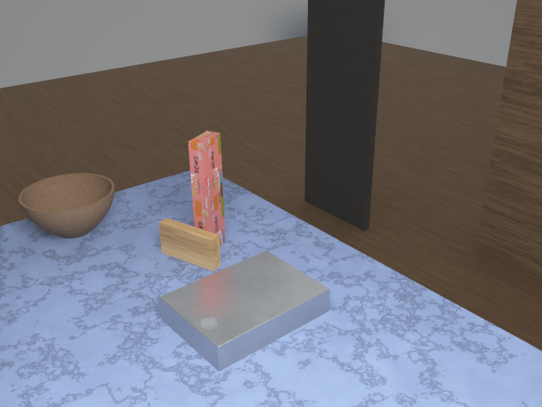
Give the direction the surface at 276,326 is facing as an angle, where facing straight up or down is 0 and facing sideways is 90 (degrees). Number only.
90
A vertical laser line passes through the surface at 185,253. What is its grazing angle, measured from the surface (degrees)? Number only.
0
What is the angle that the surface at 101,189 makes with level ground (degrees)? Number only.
68
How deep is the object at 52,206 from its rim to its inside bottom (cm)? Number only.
7.0
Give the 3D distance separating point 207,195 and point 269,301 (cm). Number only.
21.3
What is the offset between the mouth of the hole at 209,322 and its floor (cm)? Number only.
1.3
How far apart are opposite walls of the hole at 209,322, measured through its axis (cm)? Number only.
2.4
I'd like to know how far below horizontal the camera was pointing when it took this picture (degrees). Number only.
26
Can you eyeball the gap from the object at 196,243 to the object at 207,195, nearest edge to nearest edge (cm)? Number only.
1.0
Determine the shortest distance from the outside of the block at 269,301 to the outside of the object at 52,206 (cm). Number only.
24.3
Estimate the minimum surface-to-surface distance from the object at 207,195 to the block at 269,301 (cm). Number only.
9.2
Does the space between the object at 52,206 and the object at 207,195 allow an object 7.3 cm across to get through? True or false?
true
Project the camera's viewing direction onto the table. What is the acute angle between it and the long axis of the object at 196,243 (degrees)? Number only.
57
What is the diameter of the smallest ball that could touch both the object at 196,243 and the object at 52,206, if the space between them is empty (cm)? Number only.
10.7
